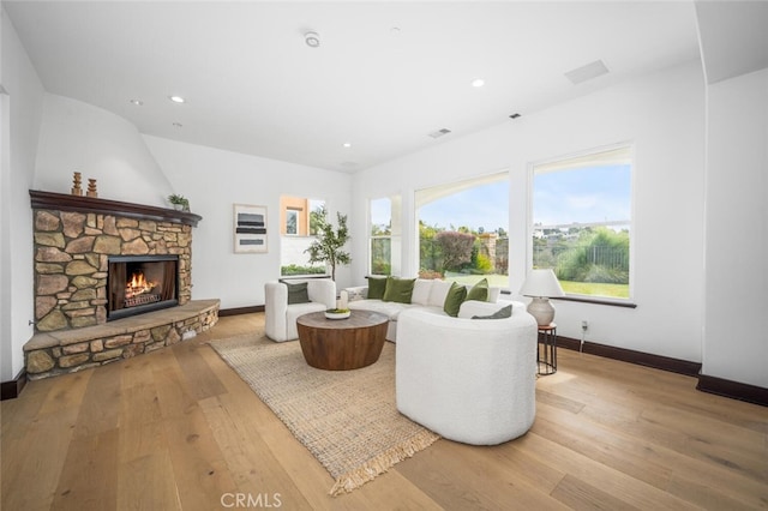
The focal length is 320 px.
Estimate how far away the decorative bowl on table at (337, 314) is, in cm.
347.7
